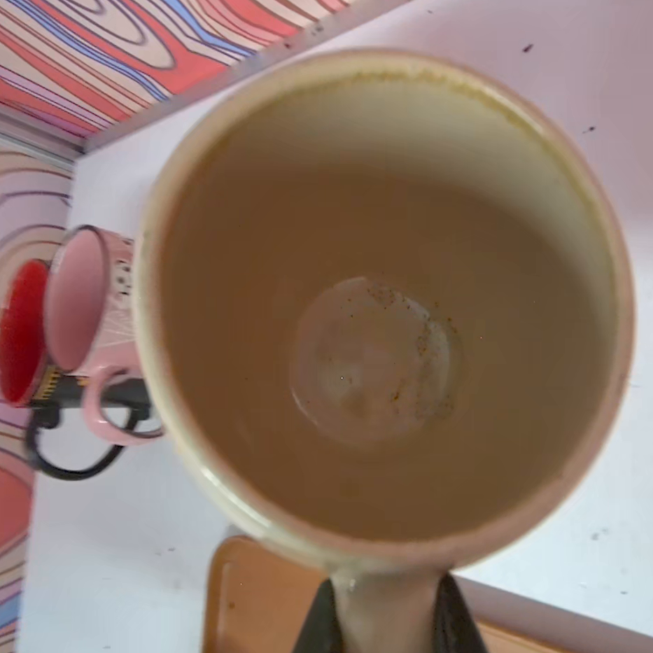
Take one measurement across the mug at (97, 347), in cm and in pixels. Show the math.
Physical span ≈ 12.8 cm
Edge pixels: (78, 227), (112, 442)
Apparent span = sqrt((112 - 78)^2 + (442 - 227)^2) = 218 px
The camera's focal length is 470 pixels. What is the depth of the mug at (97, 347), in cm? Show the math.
Distance = focal length * physical span / apparent span = 470 * 12.8 / 218 = 27.6 cm
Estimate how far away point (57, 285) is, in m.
0.313
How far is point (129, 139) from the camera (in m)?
0.541
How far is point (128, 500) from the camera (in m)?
0.451
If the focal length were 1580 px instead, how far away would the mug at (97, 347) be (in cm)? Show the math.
Distance = focal length * physical span / apparent span = 1580 * 12.8 / 218 = 92.8 cm
